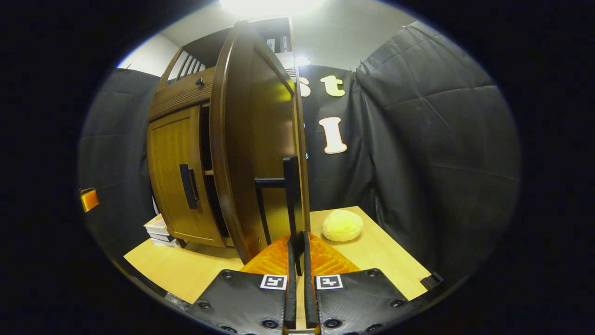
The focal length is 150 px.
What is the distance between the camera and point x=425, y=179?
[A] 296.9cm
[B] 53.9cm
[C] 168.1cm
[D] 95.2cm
B
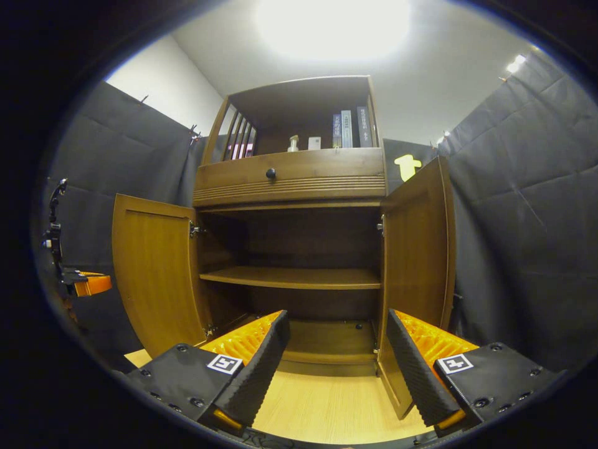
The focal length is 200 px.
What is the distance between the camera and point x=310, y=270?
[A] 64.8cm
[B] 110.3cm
A
